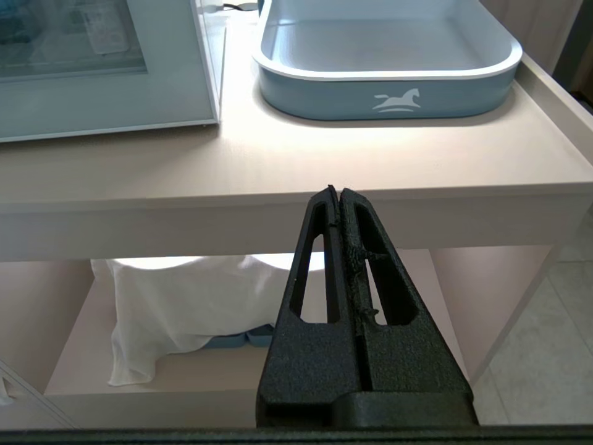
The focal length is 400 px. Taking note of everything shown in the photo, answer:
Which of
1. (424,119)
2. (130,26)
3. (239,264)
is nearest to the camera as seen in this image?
(130,26)

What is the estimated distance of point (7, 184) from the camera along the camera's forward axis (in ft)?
1.394

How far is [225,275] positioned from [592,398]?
1127mm

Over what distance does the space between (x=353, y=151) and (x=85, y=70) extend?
293 mm

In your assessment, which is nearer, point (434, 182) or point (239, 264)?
point (434, 182)

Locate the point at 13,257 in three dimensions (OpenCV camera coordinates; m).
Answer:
(-0.328, 0.040, 0.470)

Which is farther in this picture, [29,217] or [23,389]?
[23,389]

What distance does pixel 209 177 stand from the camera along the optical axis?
16.65 inches

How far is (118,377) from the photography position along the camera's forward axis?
77.9 cm

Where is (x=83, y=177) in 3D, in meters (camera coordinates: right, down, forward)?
(-0.226, -0.047, 0.429)

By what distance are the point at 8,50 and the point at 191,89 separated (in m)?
0.175

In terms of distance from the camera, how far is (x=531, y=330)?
1250 mm

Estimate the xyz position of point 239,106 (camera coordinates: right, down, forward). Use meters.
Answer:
(-0.074, -0.149, 0.519)

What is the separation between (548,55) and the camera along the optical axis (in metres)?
0.995

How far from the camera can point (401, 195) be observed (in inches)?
16.00

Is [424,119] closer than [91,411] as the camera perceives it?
Yes

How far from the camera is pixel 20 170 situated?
1.446ft

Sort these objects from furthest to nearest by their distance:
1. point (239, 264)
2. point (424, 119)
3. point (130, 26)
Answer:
1. point (239, 264)
2. point (424, 119)
3. point (130, 26)

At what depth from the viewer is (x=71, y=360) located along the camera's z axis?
2.671ft

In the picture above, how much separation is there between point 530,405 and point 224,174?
1142mm

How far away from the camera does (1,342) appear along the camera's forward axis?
671 millimetres

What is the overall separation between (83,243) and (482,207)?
1.437 feet

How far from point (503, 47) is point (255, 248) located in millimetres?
417
